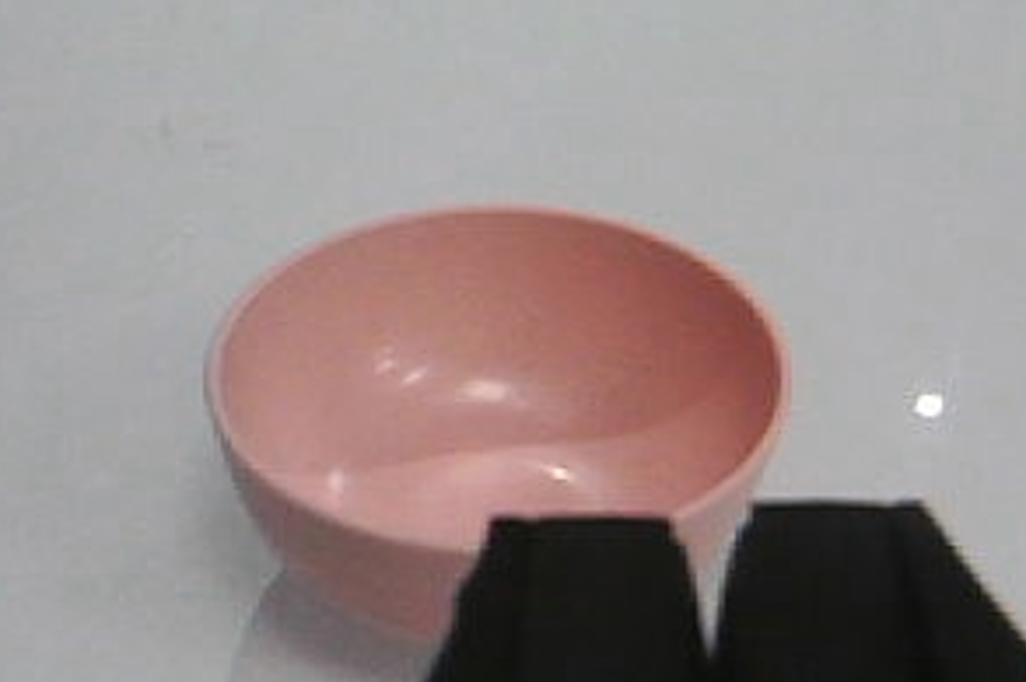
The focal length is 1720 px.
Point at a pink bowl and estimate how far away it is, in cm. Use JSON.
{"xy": [442, 368], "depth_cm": 45.1}
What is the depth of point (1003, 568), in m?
0.44
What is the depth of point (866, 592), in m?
0.11
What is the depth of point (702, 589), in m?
0.38
